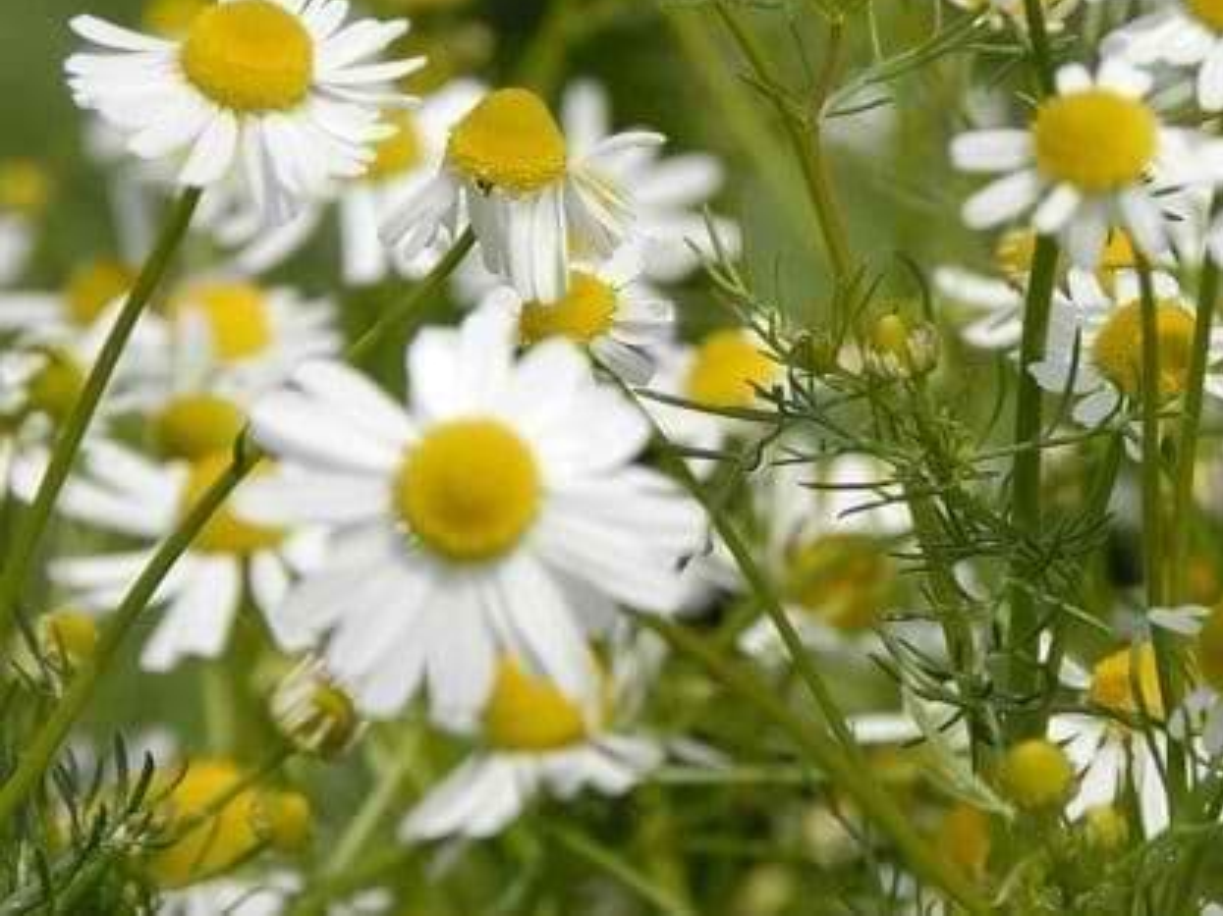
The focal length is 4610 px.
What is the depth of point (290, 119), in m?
0.259
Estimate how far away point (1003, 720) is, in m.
0.248
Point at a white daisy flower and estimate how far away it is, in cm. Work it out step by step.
Location: (470, 513)
Opposite edges: (246, 502), (705, 537)
Apparent size = √((705 - 246)² + (537 - 502)²) = 460 px
True size ≈ 2.1 cm
Distance = focal length × true size / apparent size = 4610 × 2.1 / 460 = 21.0 cm
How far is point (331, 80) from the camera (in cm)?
25.9
